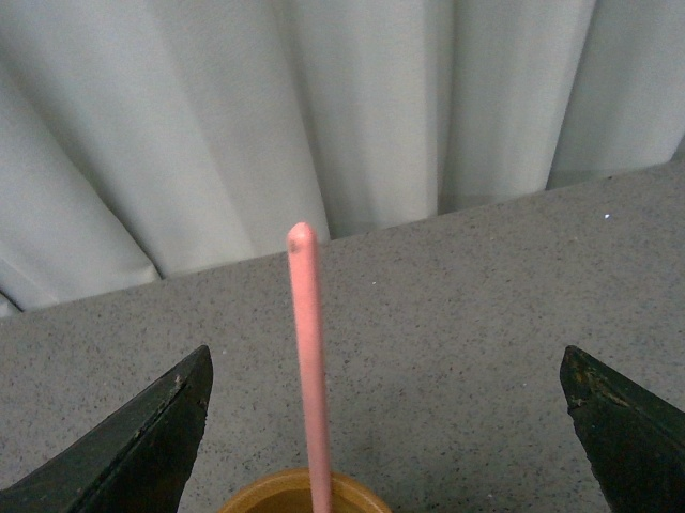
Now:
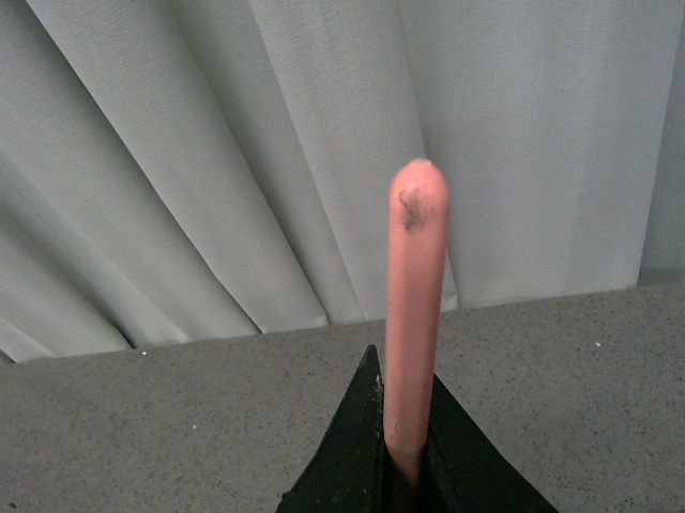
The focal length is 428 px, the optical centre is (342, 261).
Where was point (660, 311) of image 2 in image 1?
[334, 264]
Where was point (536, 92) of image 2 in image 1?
[112, 27]
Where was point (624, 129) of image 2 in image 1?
[222, 74]
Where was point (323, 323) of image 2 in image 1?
[4, 312]
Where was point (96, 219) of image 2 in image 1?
out of view
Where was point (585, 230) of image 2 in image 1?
[240, 186]
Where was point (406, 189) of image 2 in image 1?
moved
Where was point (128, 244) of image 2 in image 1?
out of view
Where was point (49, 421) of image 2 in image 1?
out of view
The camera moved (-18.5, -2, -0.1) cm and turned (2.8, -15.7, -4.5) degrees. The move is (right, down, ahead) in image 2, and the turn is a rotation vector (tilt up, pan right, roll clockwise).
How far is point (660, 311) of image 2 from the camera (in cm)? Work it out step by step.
Same point in image 1: (334, 264)
Lens distortion: small
Without the rotation = (334, 264) rotated by (-2.8, 15.7, 4.5) degrees = (453, 290)
Parallax in x = 453 - 660 = -207 px
Pixels from centre = 453 - 342 = 111 px
Depth = (focal length * move right - pixels from centre * move ahead) / parallax = (428 * (-18.5) - 111 * (-0.1)) / (-207) = (-7918 - (-11.1)) / (-207) = -7906.9 / (-207) = 38.2 cm
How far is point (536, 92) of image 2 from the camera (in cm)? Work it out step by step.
Same point in image 1: (112, 27)
Lens distortion: small
Without the rotation = (112, 27) rotated by (-2.8, 15.7, 4.5) degrees = (266, 62)
Parallax in x = 266 - 536 = -270 px
Pixels from centre = 266 - 342 = -76 px
Depth = (focal length * move right - pixels from centre * move ahead) / parallax = (428 * (-18.5) - (-76) * (-0.1)) / (-270) = (-7918 - 7.6) / (-270) = -7925.6 / (-270) = 29.4 cm
